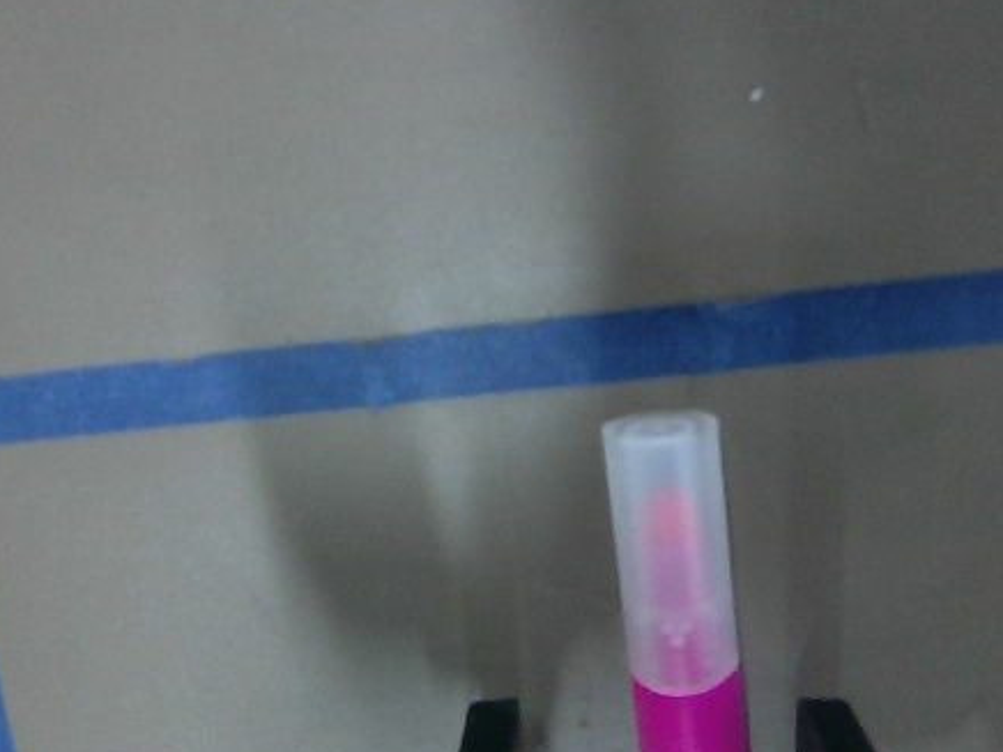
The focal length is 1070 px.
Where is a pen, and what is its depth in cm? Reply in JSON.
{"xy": [663, 456], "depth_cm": 14.7}
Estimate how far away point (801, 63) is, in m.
0.139
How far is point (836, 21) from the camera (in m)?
0.138
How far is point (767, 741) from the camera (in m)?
0.160
